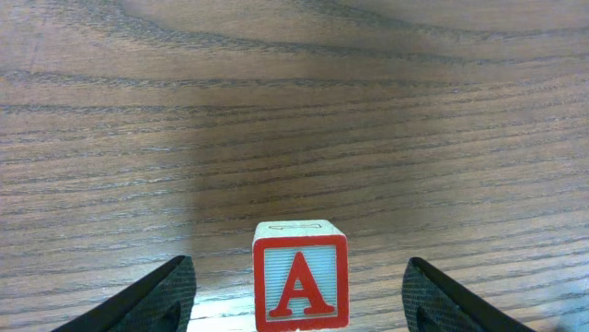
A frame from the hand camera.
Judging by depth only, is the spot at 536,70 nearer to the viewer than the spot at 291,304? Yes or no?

No

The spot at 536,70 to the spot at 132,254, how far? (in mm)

191 mm

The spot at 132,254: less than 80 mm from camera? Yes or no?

No

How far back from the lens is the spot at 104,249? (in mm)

115 mm

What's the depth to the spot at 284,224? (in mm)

113 mm

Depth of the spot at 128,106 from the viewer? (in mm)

118 mm

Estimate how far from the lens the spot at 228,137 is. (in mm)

121 mm

